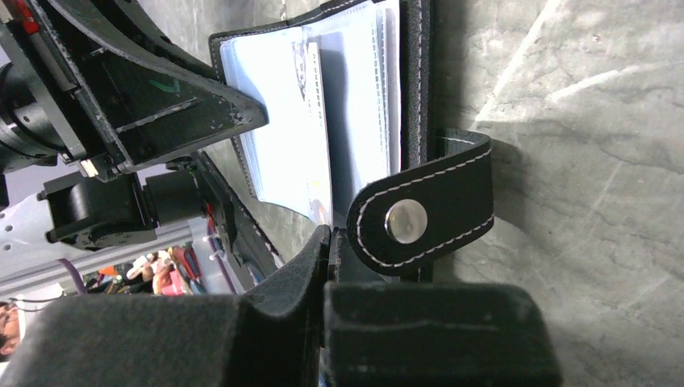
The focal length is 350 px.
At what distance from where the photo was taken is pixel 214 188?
387 mm

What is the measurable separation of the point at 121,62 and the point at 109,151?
49 millimetres

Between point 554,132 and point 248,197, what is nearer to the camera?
point 554,132

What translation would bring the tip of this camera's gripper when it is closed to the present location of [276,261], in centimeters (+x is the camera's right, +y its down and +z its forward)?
(-5.4, 3.9, 13.9)

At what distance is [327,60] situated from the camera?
126mm

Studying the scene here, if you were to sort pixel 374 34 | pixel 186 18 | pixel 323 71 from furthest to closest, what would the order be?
1. pixel 186 18
2. pixel 323 71
3. pixel 374 34

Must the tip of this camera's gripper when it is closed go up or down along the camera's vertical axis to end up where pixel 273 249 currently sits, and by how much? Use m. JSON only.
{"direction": "down", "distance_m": 0.029}

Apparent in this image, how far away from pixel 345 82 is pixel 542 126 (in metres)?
0.07

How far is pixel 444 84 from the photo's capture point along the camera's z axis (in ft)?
0.34

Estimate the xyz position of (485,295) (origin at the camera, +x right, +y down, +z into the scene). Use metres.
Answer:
(0.013, 0.010, 0.033)

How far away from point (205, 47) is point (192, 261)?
0.65 metres

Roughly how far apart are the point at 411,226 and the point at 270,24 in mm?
149

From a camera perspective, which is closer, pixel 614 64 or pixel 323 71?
pixel 614 64

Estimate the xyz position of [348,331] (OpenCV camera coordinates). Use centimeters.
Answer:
(0.0, 1.2, 3.1)

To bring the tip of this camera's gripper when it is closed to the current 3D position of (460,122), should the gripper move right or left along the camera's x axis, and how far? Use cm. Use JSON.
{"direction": "right", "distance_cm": 3.8}

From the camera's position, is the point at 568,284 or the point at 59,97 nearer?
the point at 568,284

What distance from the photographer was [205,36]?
297 millimetres

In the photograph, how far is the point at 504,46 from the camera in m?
0.08

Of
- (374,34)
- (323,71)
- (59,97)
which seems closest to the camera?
(374,34)

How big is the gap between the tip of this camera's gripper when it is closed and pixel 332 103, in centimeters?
5.5

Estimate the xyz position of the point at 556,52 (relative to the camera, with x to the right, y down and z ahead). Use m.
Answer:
(0.045, -0.030, 0.075)

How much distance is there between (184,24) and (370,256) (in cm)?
37.0

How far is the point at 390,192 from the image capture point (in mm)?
73

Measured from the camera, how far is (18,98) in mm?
194

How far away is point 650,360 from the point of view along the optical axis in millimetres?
75

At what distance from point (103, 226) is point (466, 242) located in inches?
15.09

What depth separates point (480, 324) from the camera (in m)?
0.03
